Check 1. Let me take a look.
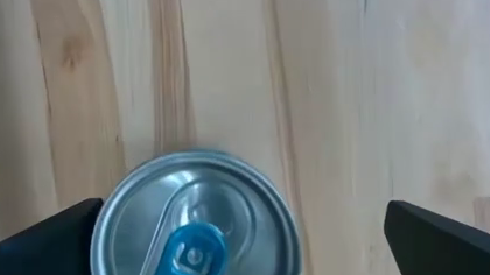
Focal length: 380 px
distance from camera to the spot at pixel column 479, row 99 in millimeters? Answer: ~243 millimetres
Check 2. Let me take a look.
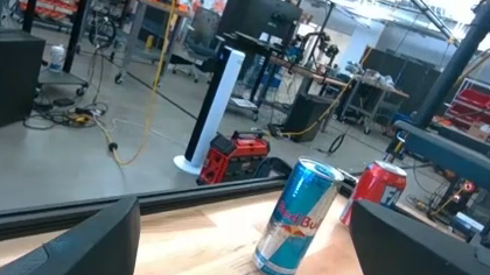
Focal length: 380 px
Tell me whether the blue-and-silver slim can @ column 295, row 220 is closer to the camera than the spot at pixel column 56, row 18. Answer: Yes
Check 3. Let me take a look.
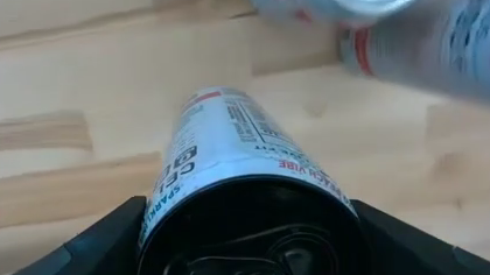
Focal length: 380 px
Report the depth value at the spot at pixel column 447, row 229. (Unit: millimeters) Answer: ~346 millimetres
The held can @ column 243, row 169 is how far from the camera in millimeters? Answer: ~79 millimetres
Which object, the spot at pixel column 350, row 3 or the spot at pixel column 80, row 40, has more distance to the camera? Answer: The spot at pixel column 80, row 40
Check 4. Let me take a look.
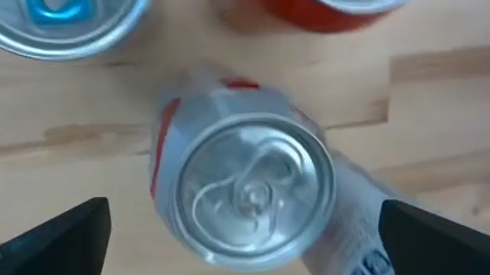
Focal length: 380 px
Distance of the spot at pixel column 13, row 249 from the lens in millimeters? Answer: ~68 millimetres
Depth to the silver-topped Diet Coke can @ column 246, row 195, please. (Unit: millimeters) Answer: ~118 millimetres
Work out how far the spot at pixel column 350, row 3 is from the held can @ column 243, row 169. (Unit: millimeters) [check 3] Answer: ~113 millimetres
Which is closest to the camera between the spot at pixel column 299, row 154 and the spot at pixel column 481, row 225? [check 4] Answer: The spot at pixel column 299, row 154
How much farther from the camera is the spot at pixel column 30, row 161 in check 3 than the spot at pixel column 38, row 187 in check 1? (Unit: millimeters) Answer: 59 millimetres
